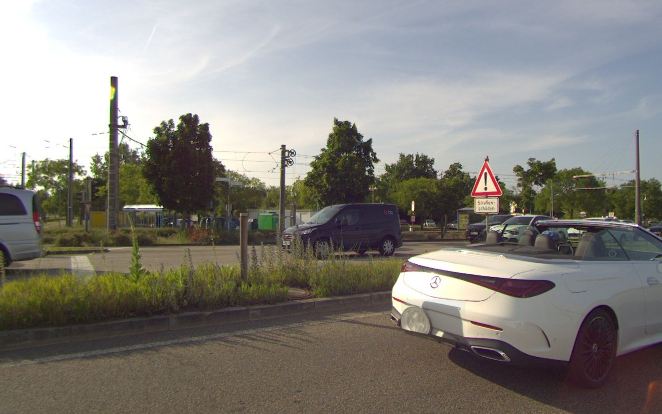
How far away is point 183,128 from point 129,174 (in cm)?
3982

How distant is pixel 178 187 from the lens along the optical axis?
89.2ft

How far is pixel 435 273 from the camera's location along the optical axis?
3221mm

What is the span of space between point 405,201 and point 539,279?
5777cm

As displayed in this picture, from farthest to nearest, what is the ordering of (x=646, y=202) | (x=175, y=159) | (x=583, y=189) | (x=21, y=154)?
(x=646, y=202) > (x=583, y=189) > (x=21, y=154) > (x=175, y=159)

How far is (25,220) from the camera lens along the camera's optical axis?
9437mm

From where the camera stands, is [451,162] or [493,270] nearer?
[493,270]

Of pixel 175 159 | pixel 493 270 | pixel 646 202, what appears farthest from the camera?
pixel 646 202

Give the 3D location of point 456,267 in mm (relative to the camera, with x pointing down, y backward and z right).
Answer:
(444, -3273, 952)

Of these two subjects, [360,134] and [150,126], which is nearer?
[150,126]

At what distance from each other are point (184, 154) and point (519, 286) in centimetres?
2640

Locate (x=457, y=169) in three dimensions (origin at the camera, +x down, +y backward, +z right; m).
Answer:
(-3.11, -37.72, 11.04)

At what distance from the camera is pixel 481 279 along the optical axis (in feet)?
10.5

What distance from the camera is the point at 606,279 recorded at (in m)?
3.92

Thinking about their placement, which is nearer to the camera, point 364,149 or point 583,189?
point 364,149

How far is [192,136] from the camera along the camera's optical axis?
97.0ft

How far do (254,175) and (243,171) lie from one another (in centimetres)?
218

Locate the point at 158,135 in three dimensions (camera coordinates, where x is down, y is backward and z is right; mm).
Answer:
(-4398, -27001, -11037)

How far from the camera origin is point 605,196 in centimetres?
7542

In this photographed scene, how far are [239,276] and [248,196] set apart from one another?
62.7m

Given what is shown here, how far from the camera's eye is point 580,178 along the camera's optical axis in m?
66.8

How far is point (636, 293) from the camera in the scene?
4159 millimetres

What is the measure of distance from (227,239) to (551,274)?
855 inches
